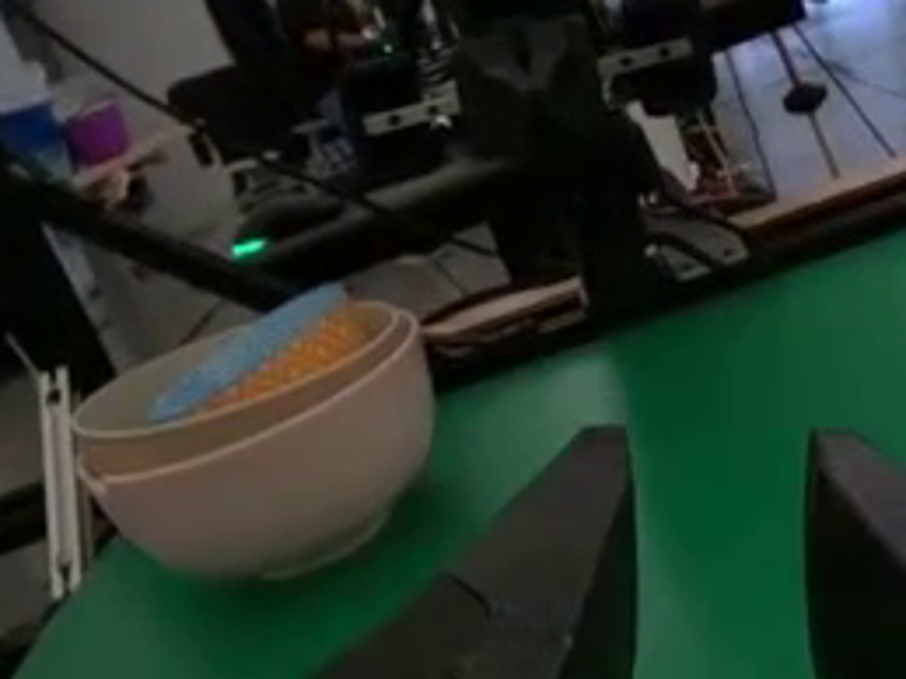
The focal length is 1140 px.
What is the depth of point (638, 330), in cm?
74.5
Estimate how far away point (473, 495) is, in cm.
58.9
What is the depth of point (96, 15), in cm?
473.3
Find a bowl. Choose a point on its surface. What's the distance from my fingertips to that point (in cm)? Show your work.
Where the fingertips would meet: at (713, 473), depth ≈ 10.9 cm
Bowl: at (260, 512), depth ≈ 51.4 cm
Forward = object depth - fingertip depth = 51.4 - 10.9 = 40.5 cm
Right of the fingertips ≈ -16.5 cm
Down from the fingertips ≈ 8.7 cm
Distance = √(forward² + right² + down²) = √(40.5² + (-16.5)² + 8.7²) = 44.6 cm
